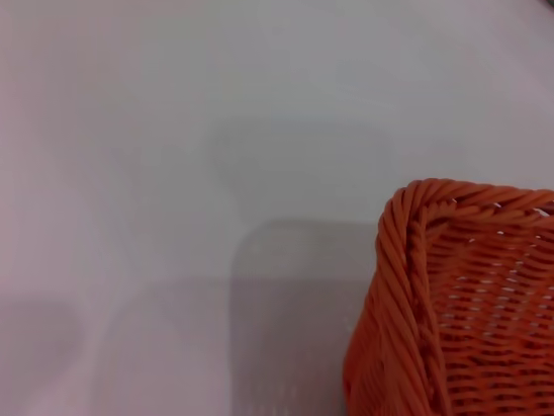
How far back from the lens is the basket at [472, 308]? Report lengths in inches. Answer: around 10.1 in
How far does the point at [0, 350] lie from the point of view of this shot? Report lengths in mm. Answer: around 217 mm
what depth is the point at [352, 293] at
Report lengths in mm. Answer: around 273 mm
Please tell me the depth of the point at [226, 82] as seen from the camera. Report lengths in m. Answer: around 0.308 m
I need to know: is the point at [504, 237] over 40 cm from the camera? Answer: no
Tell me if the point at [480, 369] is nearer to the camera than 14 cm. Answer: no
